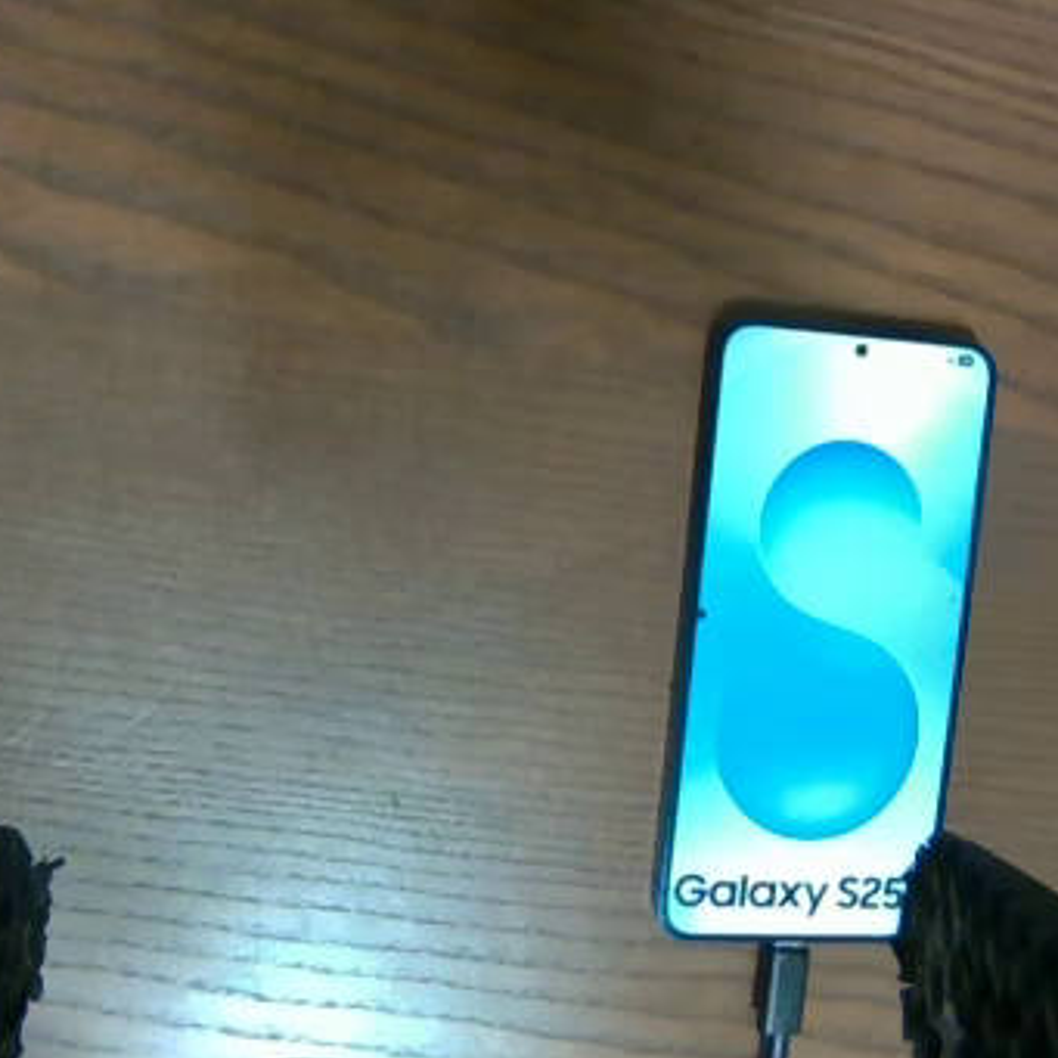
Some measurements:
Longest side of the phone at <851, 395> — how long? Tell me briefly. The overall length of the phone at <851, 395> works out to 0.160 m.
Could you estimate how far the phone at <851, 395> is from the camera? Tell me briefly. The phone at <851, 395> has a depth from the camera of 0.251 m.
